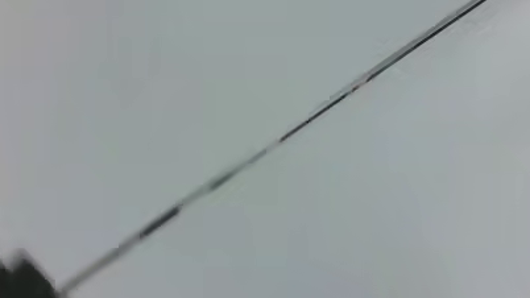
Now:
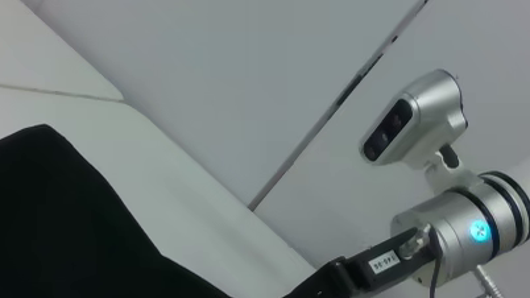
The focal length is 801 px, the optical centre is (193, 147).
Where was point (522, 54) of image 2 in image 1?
[351, 236]
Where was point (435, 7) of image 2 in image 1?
[276, 158]
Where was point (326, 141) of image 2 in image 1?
[119, 272]
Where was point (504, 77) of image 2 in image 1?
[327, 254]
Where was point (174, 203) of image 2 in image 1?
out of view
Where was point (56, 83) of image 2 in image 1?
out of view
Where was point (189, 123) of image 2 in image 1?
out of view
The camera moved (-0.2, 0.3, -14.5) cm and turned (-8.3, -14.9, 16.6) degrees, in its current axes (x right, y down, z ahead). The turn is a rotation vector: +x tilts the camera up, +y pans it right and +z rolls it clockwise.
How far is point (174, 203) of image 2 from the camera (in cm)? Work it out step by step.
Same point in image 1: out of view, so can't triangulate
Depth by eye ≈ 77.1 cm
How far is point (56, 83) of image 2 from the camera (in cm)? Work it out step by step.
Same point in image 1: out of view, so can't triangulate
Depth by eye ≈ 83.8 cm
